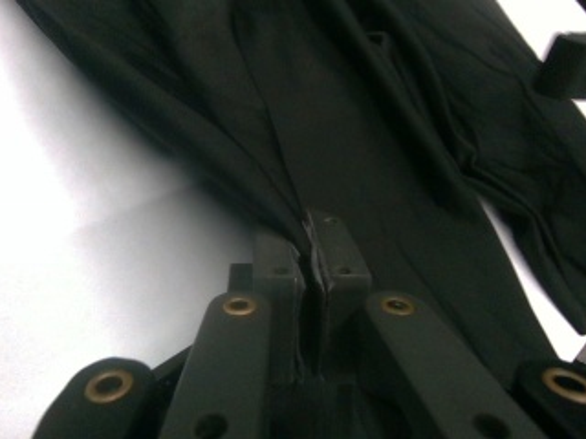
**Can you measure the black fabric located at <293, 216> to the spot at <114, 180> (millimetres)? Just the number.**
68

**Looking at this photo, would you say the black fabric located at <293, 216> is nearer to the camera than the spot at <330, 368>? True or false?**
false

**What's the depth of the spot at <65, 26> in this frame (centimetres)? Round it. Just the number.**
12

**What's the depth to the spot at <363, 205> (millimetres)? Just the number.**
177

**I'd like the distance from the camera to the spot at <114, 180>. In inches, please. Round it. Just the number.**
5

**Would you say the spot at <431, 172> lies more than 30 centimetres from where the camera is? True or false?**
false

